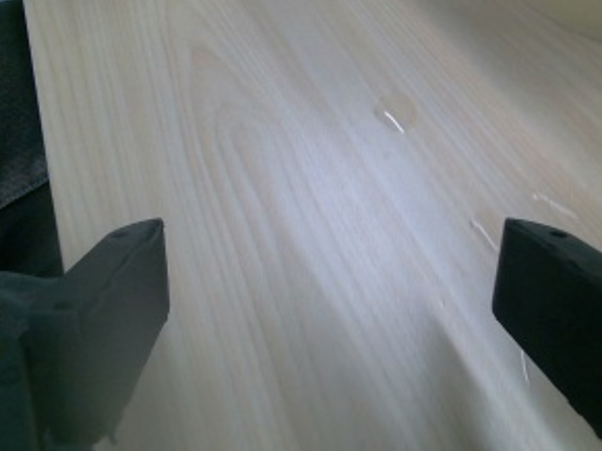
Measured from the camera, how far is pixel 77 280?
2.81 inches

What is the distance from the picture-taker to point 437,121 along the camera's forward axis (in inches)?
6.57

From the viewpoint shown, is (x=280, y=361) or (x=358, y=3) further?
(x=358, y=3)

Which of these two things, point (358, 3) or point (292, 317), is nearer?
point (292, 317)

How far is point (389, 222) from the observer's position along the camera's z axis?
0.488 feet

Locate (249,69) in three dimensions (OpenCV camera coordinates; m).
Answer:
(-0.022, -0.066, 0.188)

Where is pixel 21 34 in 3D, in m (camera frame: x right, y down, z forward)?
(-0.209, -0.143, 0.326)

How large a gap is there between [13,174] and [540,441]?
1.152ft

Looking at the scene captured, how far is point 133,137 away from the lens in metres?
0.174

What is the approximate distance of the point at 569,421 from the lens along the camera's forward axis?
0.118m

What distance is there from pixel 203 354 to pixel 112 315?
65 mm

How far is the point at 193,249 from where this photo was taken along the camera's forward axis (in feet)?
0.489

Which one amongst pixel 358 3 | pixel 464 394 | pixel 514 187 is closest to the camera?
pixel 464 394

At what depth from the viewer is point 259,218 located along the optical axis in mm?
153

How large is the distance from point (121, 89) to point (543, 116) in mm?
167

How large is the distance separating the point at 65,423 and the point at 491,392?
0.104 meters

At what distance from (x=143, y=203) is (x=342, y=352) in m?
0.086

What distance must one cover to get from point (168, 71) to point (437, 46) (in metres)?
0.114

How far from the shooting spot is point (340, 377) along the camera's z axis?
127mm

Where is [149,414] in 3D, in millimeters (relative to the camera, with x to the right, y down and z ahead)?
(-42, 53, 125)

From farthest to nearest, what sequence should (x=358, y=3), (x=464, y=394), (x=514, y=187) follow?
1. (x=358, y=3)
2. (x=514, y=187)
3. (x=464, y=394)

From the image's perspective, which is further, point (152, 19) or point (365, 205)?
point (152, 19)

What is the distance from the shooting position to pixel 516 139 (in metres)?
0.161
